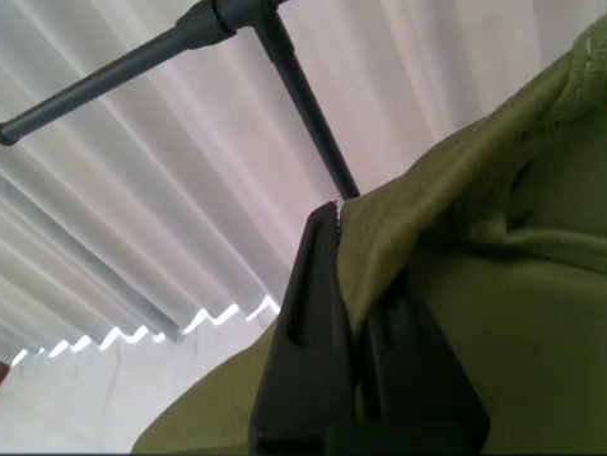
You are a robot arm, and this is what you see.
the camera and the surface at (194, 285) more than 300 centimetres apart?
No.
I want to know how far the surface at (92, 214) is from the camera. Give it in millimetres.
1476 millimetres, roughly.
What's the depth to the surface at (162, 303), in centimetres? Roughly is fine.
Its depth is about 178 centimetres.
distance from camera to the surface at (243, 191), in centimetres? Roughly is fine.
Looks like 142 centimetres.
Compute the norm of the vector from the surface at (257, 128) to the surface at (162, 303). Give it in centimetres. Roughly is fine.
They're about 97 centimetres apart.
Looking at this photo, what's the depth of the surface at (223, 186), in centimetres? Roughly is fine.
Close to 141 centimetres.
